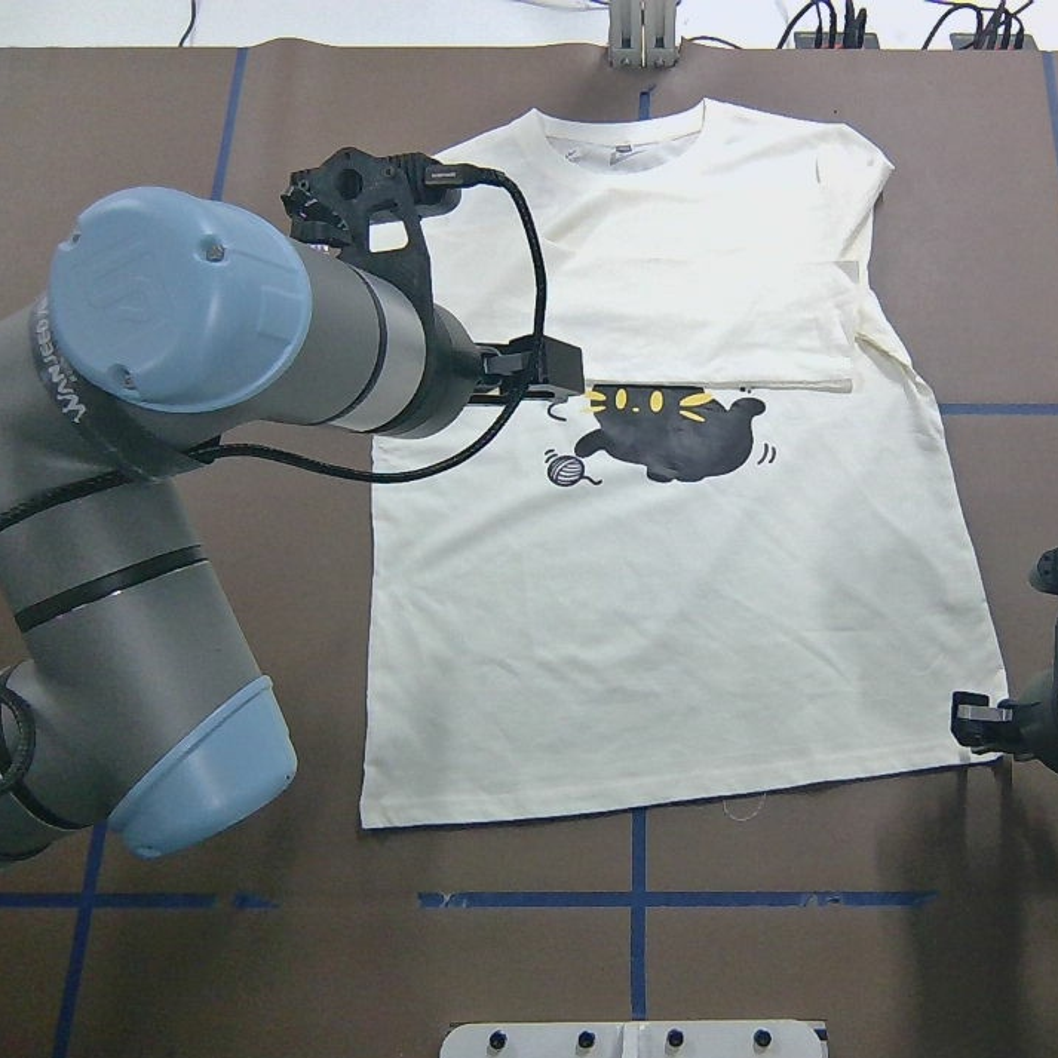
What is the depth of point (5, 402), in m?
0.388
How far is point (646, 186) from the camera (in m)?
0.976
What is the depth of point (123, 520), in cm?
40.6
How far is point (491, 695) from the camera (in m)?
0.808
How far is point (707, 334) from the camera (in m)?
0.918
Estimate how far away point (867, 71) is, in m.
1.034
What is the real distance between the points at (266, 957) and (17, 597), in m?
0.438
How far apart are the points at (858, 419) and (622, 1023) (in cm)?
50.8
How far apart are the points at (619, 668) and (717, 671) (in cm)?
7.7
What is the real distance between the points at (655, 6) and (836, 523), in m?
0.516
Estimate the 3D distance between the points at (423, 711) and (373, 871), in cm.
12.1
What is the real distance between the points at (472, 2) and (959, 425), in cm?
77.1
